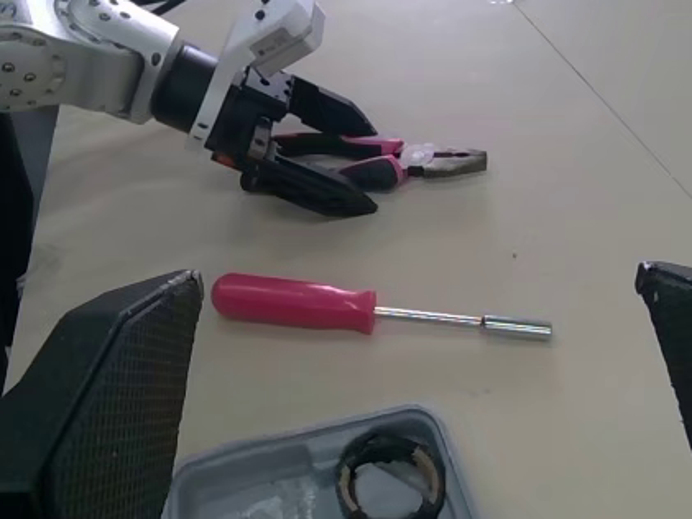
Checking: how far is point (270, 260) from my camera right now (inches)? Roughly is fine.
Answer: 15 in
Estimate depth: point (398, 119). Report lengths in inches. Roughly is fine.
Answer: 18 in
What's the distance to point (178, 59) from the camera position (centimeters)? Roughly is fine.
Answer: 36 cm
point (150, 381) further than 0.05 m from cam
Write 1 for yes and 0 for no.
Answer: 1
